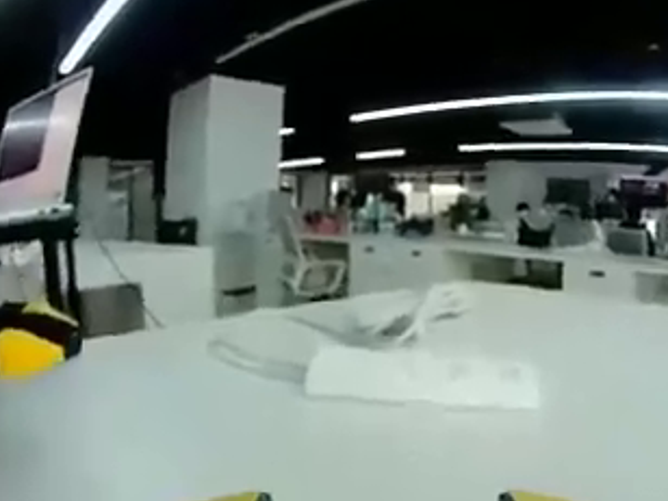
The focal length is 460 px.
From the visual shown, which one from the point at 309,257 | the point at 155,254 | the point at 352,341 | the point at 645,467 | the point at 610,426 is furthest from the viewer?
the point at 309,257

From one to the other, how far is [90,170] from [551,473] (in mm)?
5822

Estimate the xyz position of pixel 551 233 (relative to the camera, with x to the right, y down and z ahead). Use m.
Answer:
(1.575, -0.154, 3.082)

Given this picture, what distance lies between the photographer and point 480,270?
3.070 metres

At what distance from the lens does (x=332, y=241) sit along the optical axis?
371.9 centimetres

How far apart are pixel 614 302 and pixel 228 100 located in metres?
4.673

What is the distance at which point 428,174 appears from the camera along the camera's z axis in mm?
5521

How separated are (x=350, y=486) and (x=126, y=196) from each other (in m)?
5.661

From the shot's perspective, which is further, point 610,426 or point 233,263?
point 233,263

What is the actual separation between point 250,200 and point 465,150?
2.644 metres

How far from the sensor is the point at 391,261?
10.005 feet

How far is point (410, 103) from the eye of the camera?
16.976 ft

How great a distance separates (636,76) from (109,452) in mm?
4965

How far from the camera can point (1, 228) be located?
0.589m

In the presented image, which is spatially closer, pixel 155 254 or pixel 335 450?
pixel 335 450

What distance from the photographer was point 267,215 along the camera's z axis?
4.249 m

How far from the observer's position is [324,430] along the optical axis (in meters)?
0.333

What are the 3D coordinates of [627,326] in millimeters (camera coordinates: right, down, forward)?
(499, 120, 661)

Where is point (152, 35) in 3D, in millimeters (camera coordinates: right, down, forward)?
(-1871, -2203, 4062)

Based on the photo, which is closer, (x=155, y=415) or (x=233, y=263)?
(x=155, y=415)

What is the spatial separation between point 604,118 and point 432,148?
7.049 ft

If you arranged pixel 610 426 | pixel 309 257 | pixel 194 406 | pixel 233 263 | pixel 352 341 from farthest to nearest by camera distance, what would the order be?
pixel 233 263
pixel 309 257
pixel 352 341
pixel 194 406
pixel 610 426

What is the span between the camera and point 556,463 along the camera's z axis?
0.859 ft
